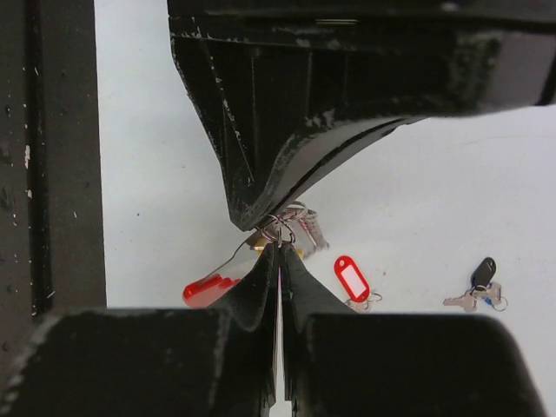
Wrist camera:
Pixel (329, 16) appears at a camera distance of 0.05 m.
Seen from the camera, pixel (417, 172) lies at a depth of 0.36 m.
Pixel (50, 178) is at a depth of 0.23 m.
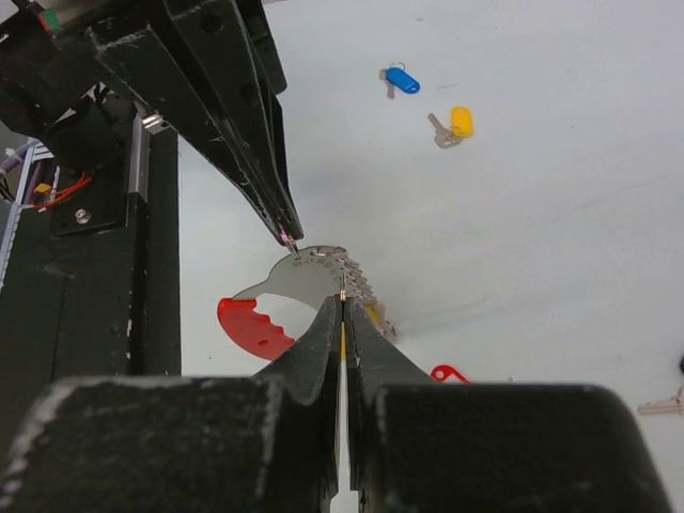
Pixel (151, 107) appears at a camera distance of 0.16 m.
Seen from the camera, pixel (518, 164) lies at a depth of 0.42 m.
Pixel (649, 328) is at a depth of 0.33 m.
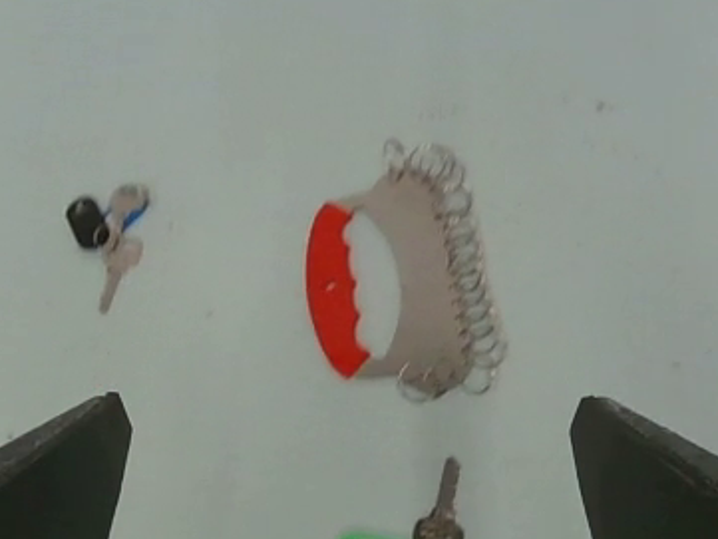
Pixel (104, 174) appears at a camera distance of 0.53 m.
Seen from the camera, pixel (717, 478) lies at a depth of 0.10 m.
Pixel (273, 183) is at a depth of 0.50 m.
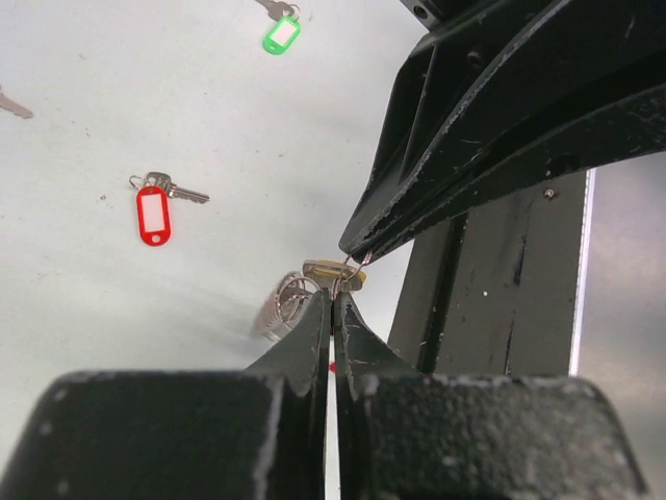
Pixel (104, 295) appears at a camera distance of 0.29 m.
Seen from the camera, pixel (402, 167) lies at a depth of 0.14 m.
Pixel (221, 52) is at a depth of 0.38 m.
